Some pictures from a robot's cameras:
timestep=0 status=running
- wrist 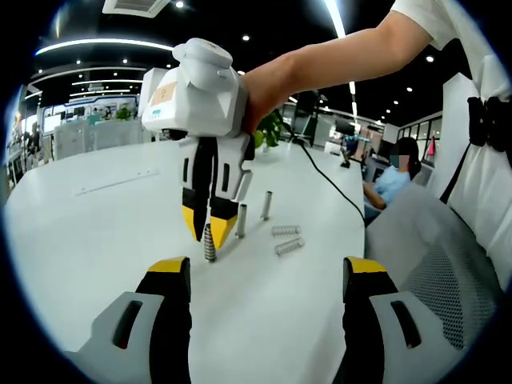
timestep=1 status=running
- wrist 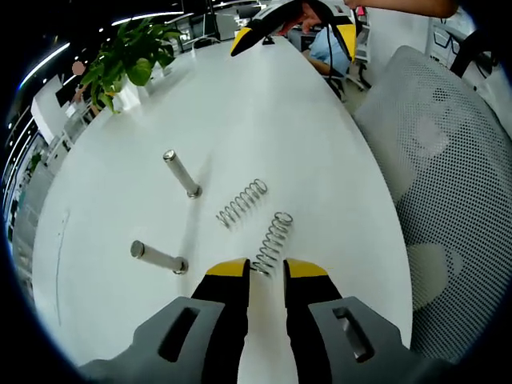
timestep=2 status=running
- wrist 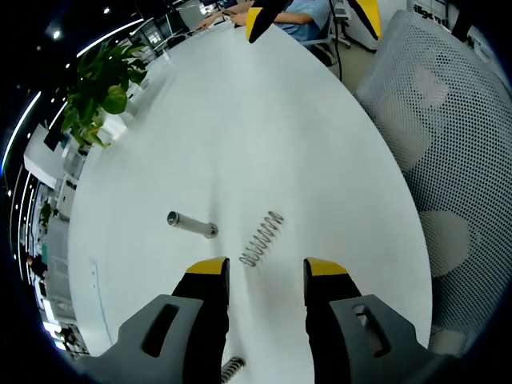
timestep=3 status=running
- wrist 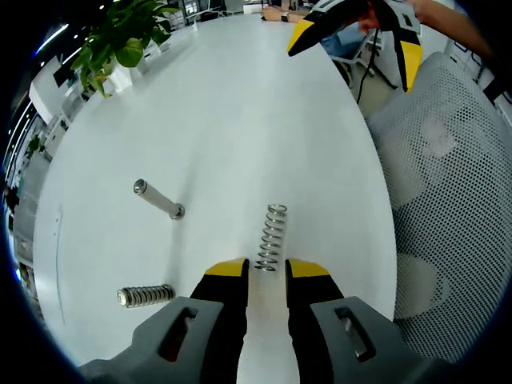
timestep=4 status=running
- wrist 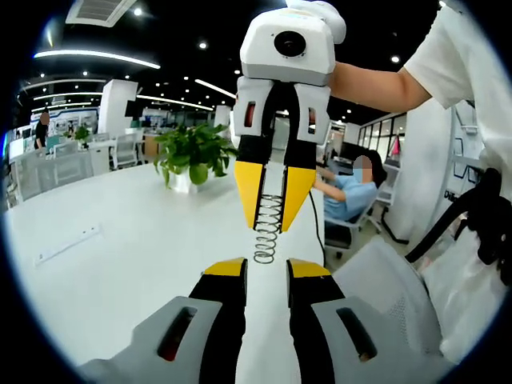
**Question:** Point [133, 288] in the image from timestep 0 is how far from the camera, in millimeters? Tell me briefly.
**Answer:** 128 mm, roughly.

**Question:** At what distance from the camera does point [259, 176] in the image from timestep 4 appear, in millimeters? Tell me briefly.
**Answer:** Looks like 118 mm.

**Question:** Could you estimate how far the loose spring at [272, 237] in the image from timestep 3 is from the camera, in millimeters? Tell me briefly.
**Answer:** 132 mm.

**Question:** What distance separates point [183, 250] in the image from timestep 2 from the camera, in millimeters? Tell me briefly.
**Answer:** Roughly 166 mm from the viewpoint.

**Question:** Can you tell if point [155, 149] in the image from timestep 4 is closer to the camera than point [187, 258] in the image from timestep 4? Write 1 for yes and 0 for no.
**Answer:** 0

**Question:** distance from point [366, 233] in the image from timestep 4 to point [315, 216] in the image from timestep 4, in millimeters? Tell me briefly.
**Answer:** Looks like 2143 mm.

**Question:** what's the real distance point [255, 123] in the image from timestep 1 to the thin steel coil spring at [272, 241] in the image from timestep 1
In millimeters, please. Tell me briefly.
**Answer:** 165 mm

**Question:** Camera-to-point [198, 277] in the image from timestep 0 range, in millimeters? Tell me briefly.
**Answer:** Somewhere near 178 mm.

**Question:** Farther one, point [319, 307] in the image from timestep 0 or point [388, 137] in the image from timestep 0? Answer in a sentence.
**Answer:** Point [388, 137] in the image from timestep 0 is the more distant one.

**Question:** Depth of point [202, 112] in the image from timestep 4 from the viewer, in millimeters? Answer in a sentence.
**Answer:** Point [202, 112] in the image from timestep 4 sits about 5537 mm away.

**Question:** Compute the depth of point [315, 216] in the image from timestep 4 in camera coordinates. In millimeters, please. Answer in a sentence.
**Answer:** Its depth is about 632 mm.

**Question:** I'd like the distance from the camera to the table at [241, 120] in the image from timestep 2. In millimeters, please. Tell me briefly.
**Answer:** About 219 mm.

